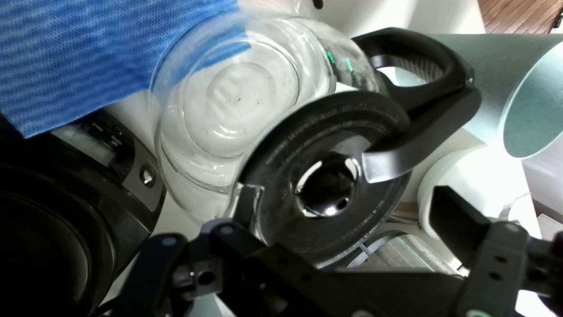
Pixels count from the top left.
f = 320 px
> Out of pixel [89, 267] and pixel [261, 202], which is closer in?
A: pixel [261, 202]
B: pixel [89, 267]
A
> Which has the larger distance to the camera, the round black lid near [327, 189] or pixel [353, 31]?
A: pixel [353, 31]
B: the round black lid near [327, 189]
A
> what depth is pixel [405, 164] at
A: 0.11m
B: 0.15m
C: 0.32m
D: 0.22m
B
